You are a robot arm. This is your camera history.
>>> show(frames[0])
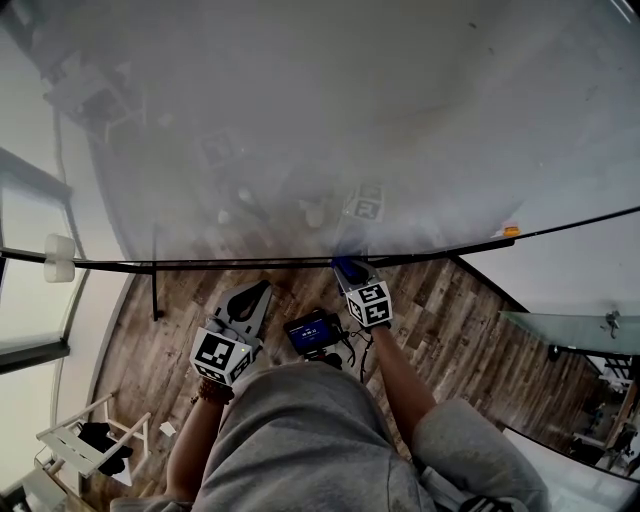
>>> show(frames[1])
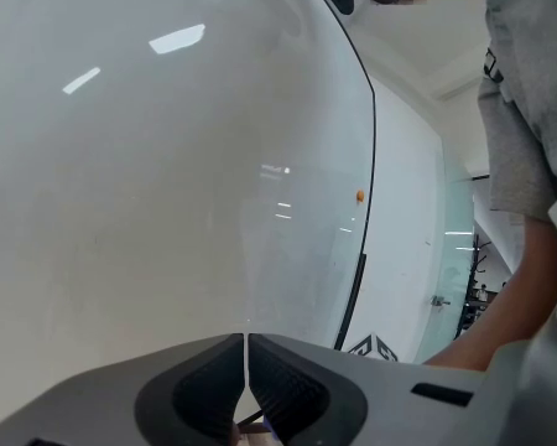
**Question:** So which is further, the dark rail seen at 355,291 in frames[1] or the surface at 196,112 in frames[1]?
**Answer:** the dark rail seen at 355,291 in frames[1]

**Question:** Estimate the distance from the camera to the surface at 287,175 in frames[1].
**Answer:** 219 mm

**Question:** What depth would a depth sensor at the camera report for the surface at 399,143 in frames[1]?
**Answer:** 1216 mm

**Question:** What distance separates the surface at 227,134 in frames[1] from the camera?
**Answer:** 149 mm

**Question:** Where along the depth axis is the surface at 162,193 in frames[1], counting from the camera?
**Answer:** 112 mm

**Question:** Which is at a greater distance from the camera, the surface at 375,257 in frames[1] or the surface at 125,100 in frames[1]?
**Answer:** the surface at 375,257 in frames[1]

